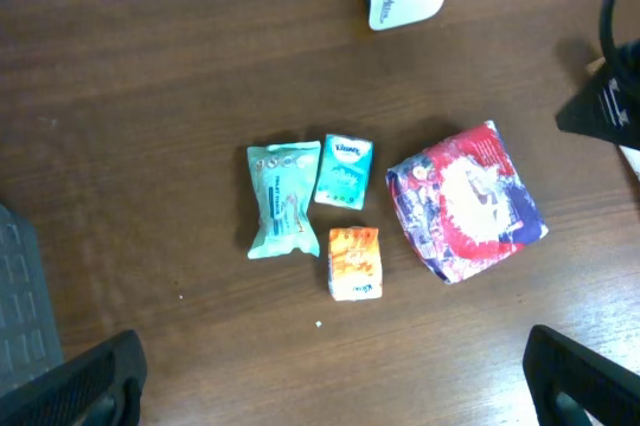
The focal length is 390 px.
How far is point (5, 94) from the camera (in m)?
0.422
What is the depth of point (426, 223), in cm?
38.7
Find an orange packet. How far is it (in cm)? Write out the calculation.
Location: (353, 241)
Opposite edges: (353, 227), (356, 299)
Apparent size = √((356 − 353)² + (299 − 227)²) = 72 px
Real size ≈ 7.6 cm
Depth = focal length × real size ÷ apparent size = 390 × 7.6 ÷ 72 = 41.2 cm
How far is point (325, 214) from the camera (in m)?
0.435
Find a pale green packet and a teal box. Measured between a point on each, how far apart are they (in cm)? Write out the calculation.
Pale green packet: at (282, 163), depth ≈ 39.6 cm
Teal box: at (349, 153), depth ≈ 41.3 cm
Difference in the image plane ≈ 7.0 cm
Depth difference = 41.3 − 39.6 = 1.7 cm
Distance = √(difference in the image plane² + depth difference²) = √(7.0² + 1.7²) = 7.2 cm
